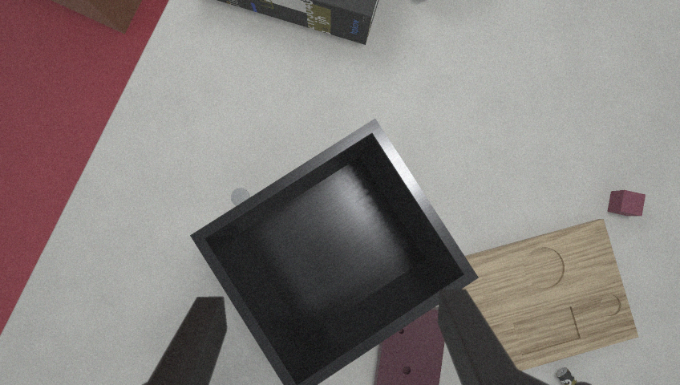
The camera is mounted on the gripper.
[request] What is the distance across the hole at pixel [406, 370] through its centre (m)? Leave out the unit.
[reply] 0.009
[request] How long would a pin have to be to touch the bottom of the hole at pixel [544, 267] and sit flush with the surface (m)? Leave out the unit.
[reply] 0.004
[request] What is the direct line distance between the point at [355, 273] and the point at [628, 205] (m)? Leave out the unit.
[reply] 0.301
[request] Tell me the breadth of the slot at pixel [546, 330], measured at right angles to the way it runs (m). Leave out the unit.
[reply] 0.036
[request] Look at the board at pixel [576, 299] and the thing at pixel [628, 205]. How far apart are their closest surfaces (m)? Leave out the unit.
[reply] 0.014
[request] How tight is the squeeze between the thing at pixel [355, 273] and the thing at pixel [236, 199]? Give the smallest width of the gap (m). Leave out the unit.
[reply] 0.015
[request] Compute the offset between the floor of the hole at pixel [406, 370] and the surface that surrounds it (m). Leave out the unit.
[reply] 0.007
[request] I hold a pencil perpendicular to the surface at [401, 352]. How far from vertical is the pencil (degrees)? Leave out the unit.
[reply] 0
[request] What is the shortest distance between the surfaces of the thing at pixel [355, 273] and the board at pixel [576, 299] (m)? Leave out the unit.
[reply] 0.004
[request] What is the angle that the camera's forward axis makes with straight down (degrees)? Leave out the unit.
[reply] 4
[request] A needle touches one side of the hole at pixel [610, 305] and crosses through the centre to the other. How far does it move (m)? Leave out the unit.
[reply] 0.023
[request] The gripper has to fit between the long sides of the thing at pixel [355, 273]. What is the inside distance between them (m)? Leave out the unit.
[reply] 0.132
